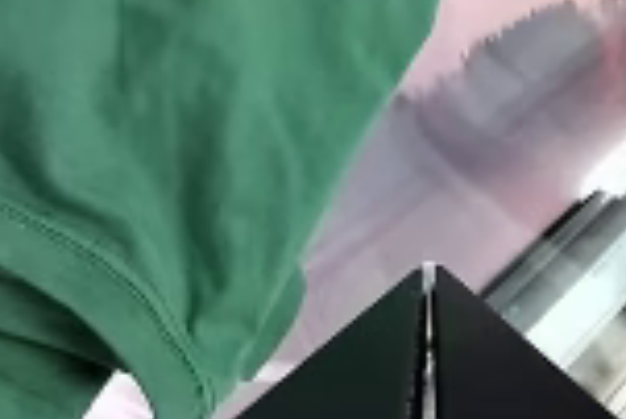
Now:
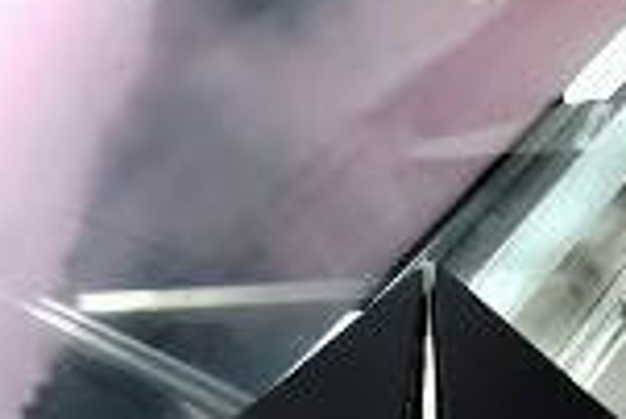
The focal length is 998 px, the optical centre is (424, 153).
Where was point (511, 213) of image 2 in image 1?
[534, 306]
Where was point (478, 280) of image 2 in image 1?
hidden
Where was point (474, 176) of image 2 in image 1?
[501, 266]
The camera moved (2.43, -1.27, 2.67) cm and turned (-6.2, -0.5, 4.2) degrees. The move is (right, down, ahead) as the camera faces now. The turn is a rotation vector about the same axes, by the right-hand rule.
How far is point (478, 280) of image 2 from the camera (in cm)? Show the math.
In image 1: hidden, so can't triangulate
Estimated depth ~ 53.9 cm
